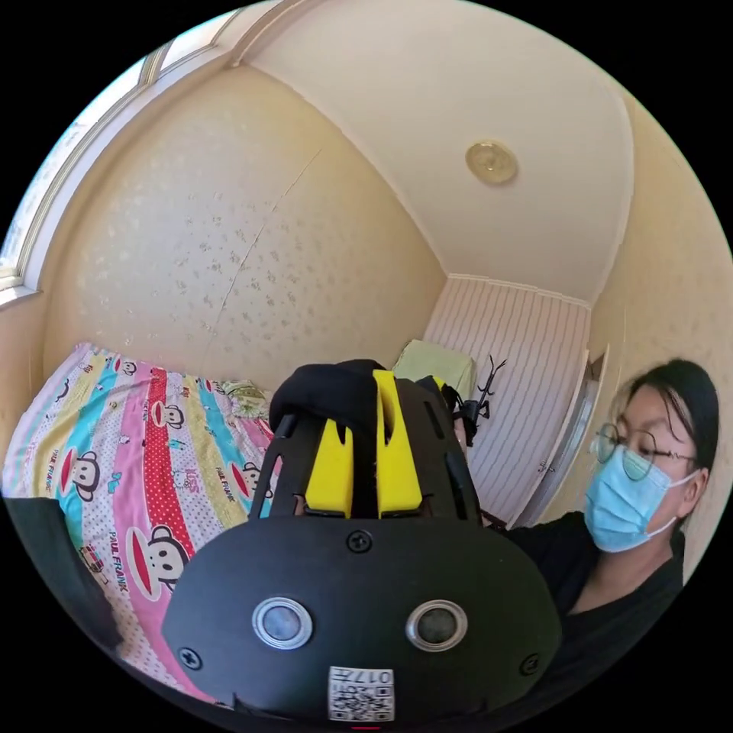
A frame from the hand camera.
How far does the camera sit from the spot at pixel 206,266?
about 100.4 centimeters
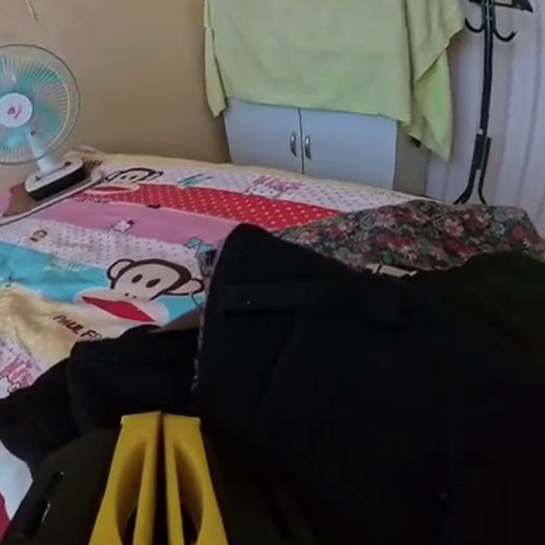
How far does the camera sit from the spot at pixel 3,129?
about 84.5 centimeters
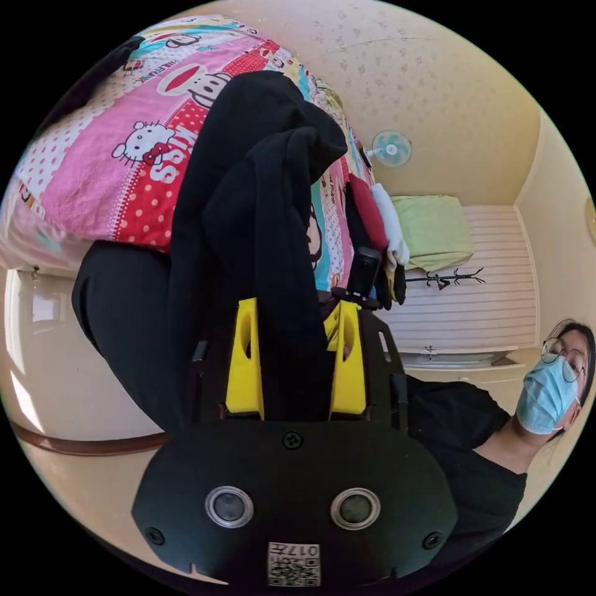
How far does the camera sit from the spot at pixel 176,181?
about 14.4 centimeters
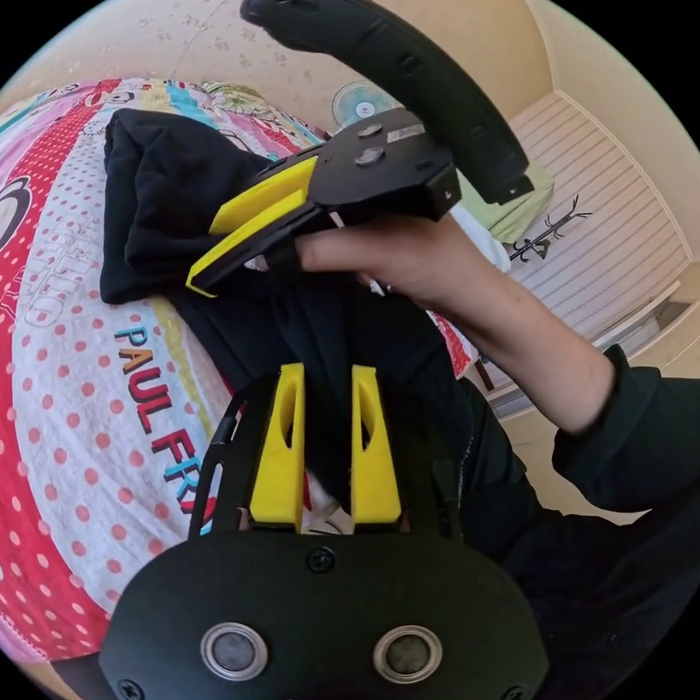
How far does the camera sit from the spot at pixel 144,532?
about 6.8 centimeters
